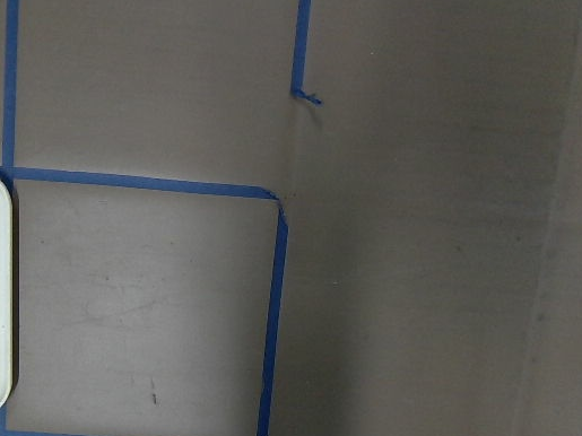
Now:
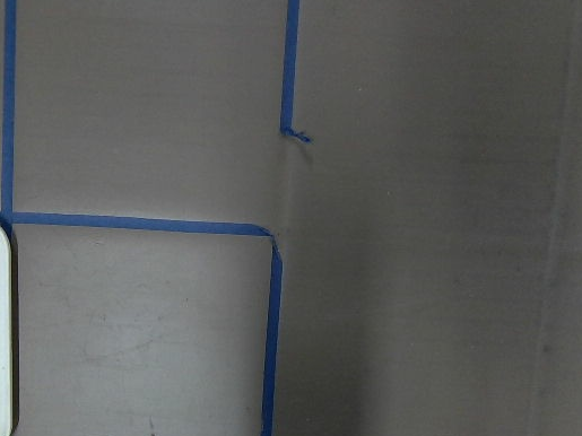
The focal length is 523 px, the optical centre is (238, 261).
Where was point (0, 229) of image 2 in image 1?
[1, 185]
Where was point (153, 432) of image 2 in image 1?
[154, 392]
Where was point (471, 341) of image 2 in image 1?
[469, 309]
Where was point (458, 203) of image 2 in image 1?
[463, 172]
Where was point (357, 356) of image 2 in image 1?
[358, 321]
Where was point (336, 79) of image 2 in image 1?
[348, 41]
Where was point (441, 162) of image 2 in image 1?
[449, 130]
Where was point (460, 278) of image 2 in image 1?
[462, 246]
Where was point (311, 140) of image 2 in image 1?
[322, 103]
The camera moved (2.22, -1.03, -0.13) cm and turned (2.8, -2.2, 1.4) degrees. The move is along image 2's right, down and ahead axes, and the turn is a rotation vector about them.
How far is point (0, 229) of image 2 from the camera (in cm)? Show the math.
In image 1: (1, 185)
Lens distortion: small
Corrected for the turn = (1, 185) rotated by (-2.8, 2.2, -1.4) degrees = (25, 217)
Disparity in x = 25 − 0 = 25 px
Pixels from centre = 25 − 238 = -213 px
Depth = (focal length × move right − pixels from centre × move ahead) ÷ disparity = (523 × 2.22 − (-213) × (-0.13)) ÷ 25 = (1161.06 − 27.69) ÷ 25 = 1133.37 ÷ 25 = 45.3 cm
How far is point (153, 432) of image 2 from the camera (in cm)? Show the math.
In image 1: (154, 392)
Lens distortion: small
Corrected for the turn = (154, 392) rotated by (-2.8, 2.2, -1.4) degrees = (177, 421)
Disparity in x = 177 − 153 = 24 px
Pixels from centre = 177 − 238 = -61 px
Depth = (focal length × move right − pixels from centre × move ahead) ÷ disparity = (523 × 2.22 − (-61) × (-0.13)) ÷ 24 = (1161.06 − 7.93) ÷ 24 = 1153.13 ÷ 24 = 48.0 cm
